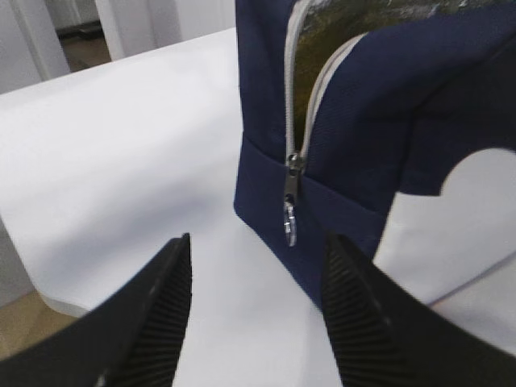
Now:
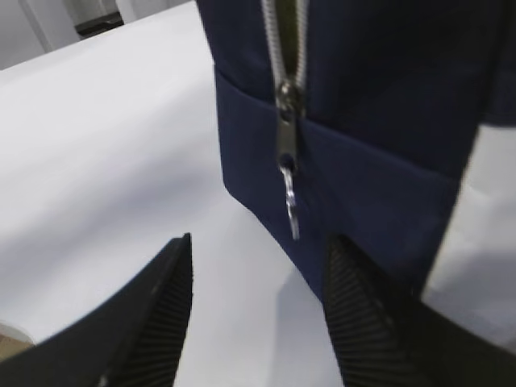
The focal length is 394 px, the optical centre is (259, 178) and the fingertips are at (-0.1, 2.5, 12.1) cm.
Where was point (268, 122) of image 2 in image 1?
[279, 175]
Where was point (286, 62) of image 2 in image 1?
[296, 143]
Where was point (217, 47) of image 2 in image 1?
[248, 122]
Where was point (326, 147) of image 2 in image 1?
[313, 192]
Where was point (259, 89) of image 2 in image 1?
[275, 154]
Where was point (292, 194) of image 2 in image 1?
[293, 218]
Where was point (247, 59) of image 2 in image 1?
[270, 136]
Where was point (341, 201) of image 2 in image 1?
[319, 225]
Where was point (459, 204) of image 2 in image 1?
[386, 229]
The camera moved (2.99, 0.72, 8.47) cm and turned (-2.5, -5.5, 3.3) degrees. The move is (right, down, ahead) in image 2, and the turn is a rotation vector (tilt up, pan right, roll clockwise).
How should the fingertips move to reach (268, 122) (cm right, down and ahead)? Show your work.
Match in image 1: (279, 175)
Lens distortion: small
Without the rotation = (279, 175) rotated by (2.5, 5.5, -3.3) degrees = (317, 155)
Disparity in x = 317 − 268 = 49 px
Pixels from centre = 317 − 259 = 58 px
Depth = (focal length × move right − pixels from centre × move ahead) / disparity = (394 × 2.99 − 58 × 8.47) / 49 = (1178.06 − 491.26) / 49 = 686.8 / 49 = 14.0 cm
Right of the camera = (x − centre x) × depth / focal length = (268 − 259) × 14.0 / 394 = 0.3 cm
Down from the camera = (y − centre y) × depth / focal length = (122 − 178) × 14.0 / 394 = -2.0 cm
From the fingertips = (right, down, depth) − fingertips = (0.3, -2.0, 14.0) − (-0.1, 2.5, 12.1) = (0.4, -4.5, 1.9) cm
Is that point where the fingertips would close? no
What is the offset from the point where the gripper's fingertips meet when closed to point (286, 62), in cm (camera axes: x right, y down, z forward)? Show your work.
Match in image 1: (296, 143)
Lens distortion: small
Without the rotation = (296, 143) rotated by (2.5, 5.5, -3.3) degrees = (332, 122)
Disparity in y = 122 − 62 = 60 px
Pixels from centre = 122 − 178 = -56 px
Depth = (focal length × move down − pixels from centre × move ahead) / disparity = (394 × 0.72 − (-56) × 8.47) / 60 = (283.68 − (-474.32)) / 60 = 758 / 60 = 12.6 cm
Right of the camera = (x − centre x) × depth / focal length = (286 − 259) × 12.6 / 394 = 0.9 cm
Down from the camera = (y − centre y) × depth / focal length = (62 − 178) × 12.6 / 394 = -3.7 cm
From the fingertips = (right, down, depth) − fingertips = (0.9, -3.7, 12.6) − (-0.1, 2.5, 12.1) = (1.0, -6.2, 0.5) cm
Is that point where the fingertips would close? no
